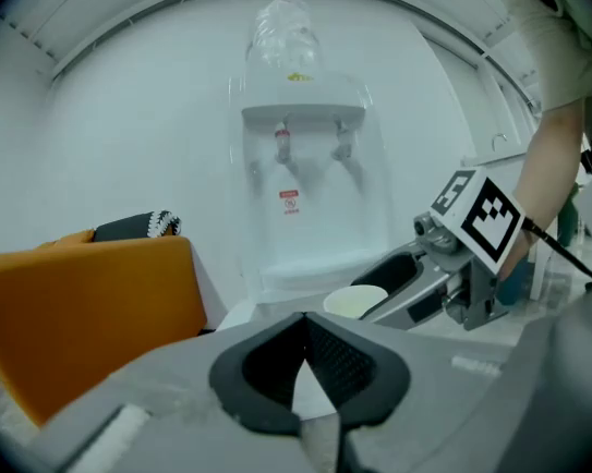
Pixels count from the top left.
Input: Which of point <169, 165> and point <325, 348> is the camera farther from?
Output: point <169, 165>
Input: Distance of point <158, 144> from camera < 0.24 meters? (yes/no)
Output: no
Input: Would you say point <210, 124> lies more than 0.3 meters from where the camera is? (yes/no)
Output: yes
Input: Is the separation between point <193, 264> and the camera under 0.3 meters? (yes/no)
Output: no
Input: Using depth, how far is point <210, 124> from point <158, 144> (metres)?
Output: about 0.265 meters
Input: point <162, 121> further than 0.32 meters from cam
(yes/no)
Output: yes
